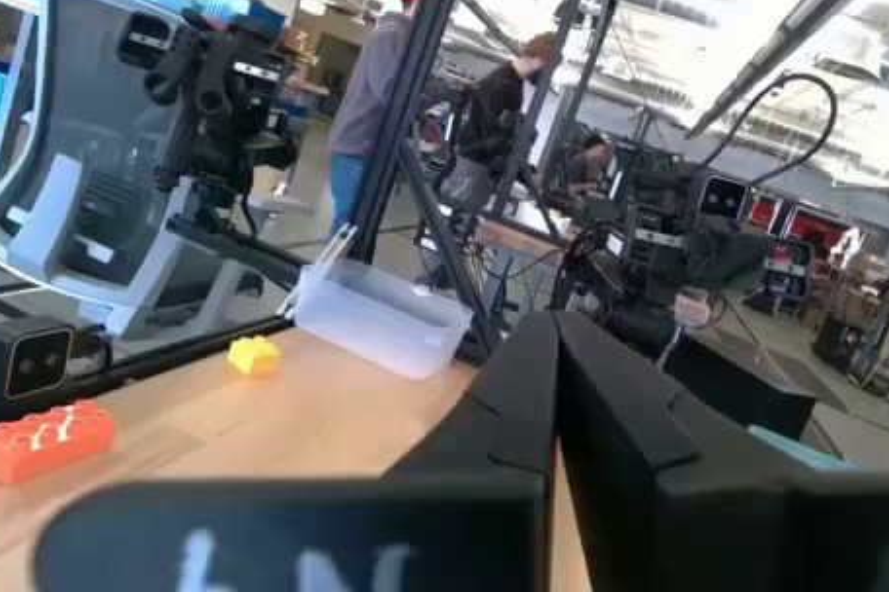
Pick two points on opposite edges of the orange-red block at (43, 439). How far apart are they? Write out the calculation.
Real span ≈ 3.3 cm
Opposite edges: (35, 416), (53, 467)
Span in the image = √((53 − 35)² + (467 − 416)²) = 54 px
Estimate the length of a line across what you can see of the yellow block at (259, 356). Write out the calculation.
Real span ≈ 4.5 cm
Opposite edges: (229, 356), (279, 356)
Span in the image = 279 − 229 = 50 px
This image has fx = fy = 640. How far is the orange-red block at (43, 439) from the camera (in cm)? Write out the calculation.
Distance = focal length × real span / span in the image = 640 × 3.3 / 54 = 39.1 cm
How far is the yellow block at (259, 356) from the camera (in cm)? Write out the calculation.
Distance = focal length × real span / span in the image = 640 × 4.5 / 50 = 57.6 cm
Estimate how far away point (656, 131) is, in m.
4.887
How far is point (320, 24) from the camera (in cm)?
456.1
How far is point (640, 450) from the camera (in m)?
0.065
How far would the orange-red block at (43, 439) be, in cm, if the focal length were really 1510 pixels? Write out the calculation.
Distance = focal length × real span / span in the image = 1510 × 3.3 / 54 = 92.3 cm
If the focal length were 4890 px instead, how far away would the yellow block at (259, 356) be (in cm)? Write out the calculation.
Distance = focal length × real span / span in the image = 4890 × 4.5 / 50 = 440.1 cm
